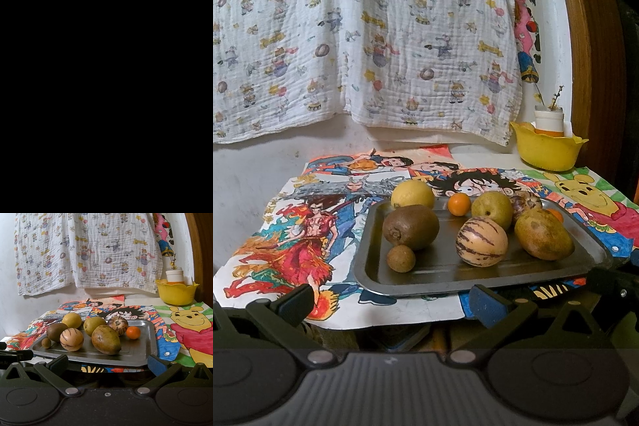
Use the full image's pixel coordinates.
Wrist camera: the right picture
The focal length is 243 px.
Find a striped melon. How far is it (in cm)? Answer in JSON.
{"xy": [481, 242], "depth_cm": 21.4}
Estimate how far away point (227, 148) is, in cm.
58.0
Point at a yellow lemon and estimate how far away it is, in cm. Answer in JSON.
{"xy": [413, 194], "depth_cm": 31.2}
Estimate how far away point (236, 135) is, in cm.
55.3
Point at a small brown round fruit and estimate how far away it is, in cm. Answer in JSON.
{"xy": [401, 258], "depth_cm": 23.1}
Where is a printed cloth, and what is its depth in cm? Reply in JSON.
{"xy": [350, 66], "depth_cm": 46.3}
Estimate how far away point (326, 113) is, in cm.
53.8
